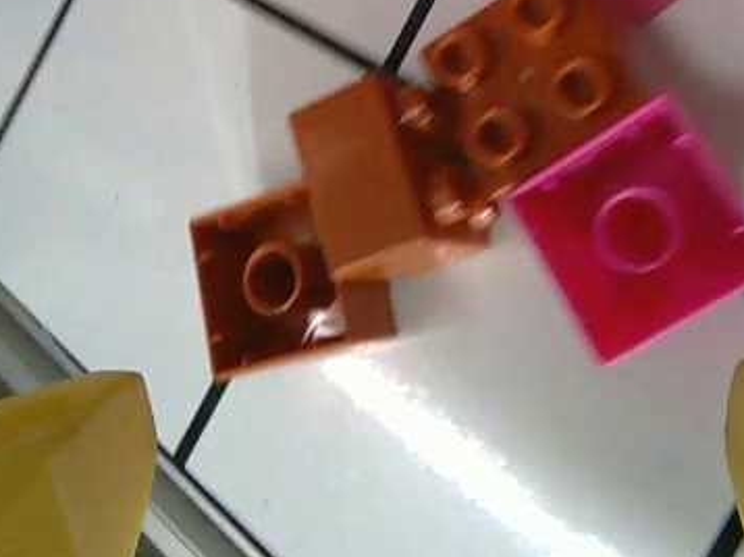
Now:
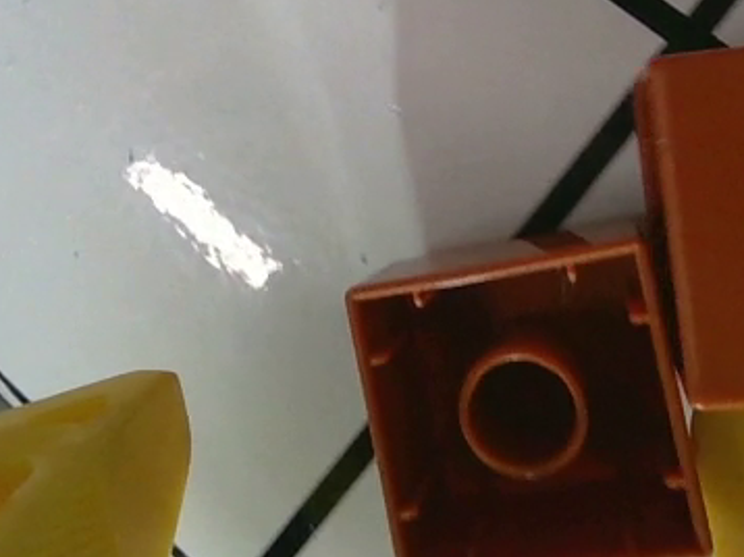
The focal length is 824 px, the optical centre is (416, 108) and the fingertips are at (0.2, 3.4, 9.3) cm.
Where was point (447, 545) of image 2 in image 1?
[234, 354]
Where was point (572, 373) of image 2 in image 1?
[294, 256]
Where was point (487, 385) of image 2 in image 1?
[256, 267]
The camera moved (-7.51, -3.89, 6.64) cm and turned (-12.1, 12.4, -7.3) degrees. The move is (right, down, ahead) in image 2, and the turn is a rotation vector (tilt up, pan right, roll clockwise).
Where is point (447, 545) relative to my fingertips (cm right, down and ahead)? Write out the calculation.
In image 1: (234, 354)
Lens distortion: small
Without the rotation = (234, 354) rotated by (12.1, -12.4, 7.3) degrees = (25, 147)
Disparity in x = 25 - 447 = -422 px
Pixels from centre = 25 - 416 = -391 px
Depth = (focal length * move right - pixels from centre * move ahead) / disparity = (824 * (-7.51) - (-391) * 6.64) / (-422) = (-6188.24 - (-2596.24)) / (-422) = -3592 / (-422) = 8.5 cm
Right of the camera = (x - centre x) * depth / focal length = (447 - 416) * 8.5 / 824 = 0.3 cm
Down from the camera = (y - centre y) * depth / focal length = (545 - 108) * 8.5 / 824 = 4.5 cm
Offset = (right, down, depth) - fingertips = (0.3, 4.5, 8.5) - (0.2, 3.4, 9.3) = (0.1, 1.1, -0.8) cm
Between the fingers? yes
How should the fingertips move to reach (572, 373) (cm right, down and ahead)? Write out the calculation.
In image 1: (294, 256)
Lens distortion: small
Without the rotation = (294, 256) rotated by (12.1, -12.4, 7.3) degrees = (98, 55)
Disparity in x = 98 - 572 = -474 px
Pixels from centre = 98 - 416 = -318 px
Depth = (focal length * move right - pixels from centre * move ahead) / disparity = (824 * (-7.51) - (-318) * 6.64) / (-474) = (-6188.24 - (-2111.52)) / (-474) = -4076.72 / (-474) = 8.6 cm
Right of the camera = (x - centre x) * depth / focal length = (572 - 416) * 8.6 / 824 = 1.6 cm
Down from the camera = (y - centre y) * depth / focal length = (373 - 108) * 8.6 / 824 = 2.8 cm
Offset = (right, down, depth) - fingertips = (1.6, 2.8, 8.6) - (0.2, 3.4, 9.3) = (1.4, -0.6, -0.7) cm
Between the fingers? yes
